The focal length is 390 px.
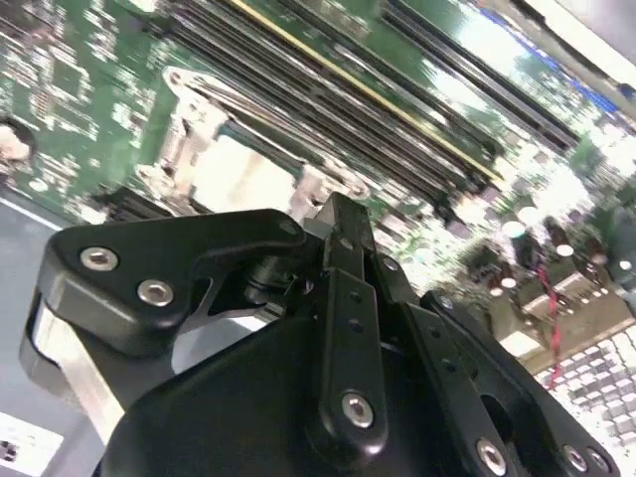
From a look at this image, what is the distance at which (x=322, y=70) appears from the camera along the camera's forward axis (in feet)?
0.51

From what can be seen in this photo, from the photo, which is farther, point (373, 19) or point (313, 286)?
point (373, 19)

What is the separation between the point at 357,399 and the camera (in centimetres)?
6.4

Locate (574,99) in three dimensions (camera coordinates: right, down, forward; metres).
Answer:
(0.099, -0.052, 0.149)

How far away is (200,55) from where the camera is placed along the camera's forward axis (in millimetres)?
161

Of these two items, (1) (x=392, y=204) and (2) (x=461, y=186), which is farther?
(1) (x=392, y=204)

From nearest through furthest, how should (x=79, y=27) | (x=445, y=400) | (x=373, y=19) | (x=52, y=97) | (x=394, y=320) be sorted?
(x=445, y=400), (x=394, y=320), (x=373, y=19), (x=79, y=27), (x=52, y=97)

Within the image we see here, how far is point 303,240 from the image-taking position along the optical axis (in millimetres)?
112

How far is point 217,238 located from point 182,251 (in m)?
0.01

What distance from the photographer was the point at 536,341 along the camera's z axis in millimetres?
190

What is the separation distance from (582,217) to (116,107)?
0.22m

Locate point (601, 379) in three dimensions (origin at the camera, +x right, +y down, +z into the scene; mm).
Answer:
(119, 59, 162)

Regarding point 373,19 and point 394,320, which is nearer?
point 394,320

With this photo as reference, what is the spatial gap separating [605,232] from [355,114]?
0.418 feet

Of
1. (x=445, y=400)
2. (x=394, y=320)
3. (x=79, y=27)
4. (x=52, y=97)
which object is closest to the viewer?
(x=445, y=400)

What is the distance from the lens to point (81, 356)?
0.07 metres

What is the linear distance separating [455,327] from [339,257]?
0.04m

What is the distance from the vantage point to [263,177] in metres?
0.18

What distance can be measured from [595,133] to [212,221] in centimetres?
15.3

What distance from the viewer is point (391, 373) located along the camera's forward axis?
0.277ft

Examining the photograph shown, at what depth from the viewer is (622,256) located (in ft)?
0.56

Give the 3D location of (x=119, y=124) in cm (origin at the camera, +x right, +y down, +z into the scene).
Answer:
(-9.6, -5.4, 19.0)

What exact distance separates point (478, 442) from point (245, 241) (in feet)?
0.21
